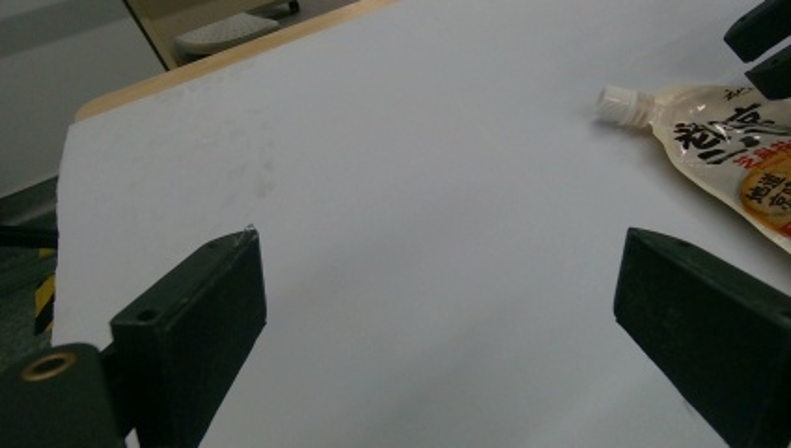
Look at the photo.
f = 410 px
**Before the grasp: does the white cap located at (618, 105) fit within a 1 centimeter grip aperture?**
No.

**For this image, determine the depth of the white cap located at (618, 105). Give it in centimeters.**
Around 22.5 centimeters.

